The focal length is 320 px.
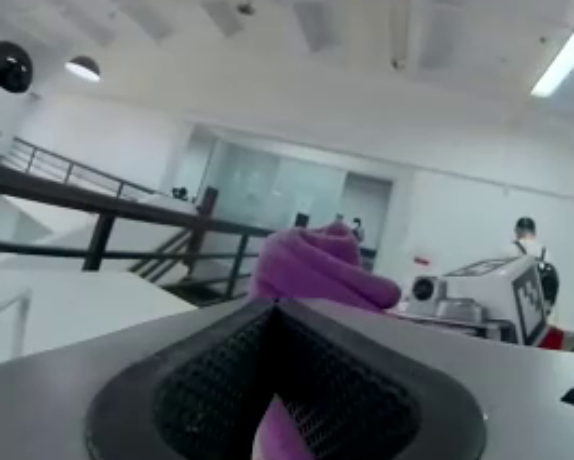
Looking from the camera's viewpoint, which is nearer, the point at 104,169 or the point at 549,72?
the point at 549,72

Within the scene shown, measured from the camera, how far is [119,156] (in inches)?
226.05

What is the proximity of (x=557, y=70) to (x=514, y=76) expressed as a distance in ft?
4.847

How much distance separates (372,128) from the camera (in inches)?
171.21

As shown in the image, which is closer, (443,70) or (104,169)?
(443,70)

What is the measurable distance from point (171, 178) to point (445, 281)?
580.3 centimetres

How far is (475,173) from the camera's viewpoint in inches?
152.92

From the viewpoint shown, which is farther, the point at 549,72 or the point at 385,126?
the point at 385,126

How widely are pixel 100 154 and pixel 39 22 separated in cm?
321.5

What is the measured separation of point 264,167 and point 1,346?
6.380 metres

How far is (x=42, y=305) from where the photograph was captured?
722 millimetres

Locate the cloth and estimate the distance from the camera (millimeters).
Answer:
[324,264], 176 millimeters

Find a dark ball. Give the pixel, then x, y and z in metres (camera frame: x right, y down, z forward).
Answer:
[7,65], at (-0.295, -0.153, 0.242)

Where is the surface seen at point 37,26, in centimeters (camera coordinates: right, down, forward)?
(-540.8, -401.8, 490.5)

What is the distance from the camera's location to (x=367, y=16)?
3479 millimetres

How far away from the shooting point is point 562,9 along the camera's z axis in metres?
2.193

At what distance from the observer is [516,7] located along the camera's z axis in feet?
7.996

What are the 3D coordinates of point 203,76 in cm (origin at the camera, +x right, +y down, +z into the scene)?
(-149.1, -268.1, 520.1)

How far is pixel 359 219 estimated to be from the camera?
6.375m
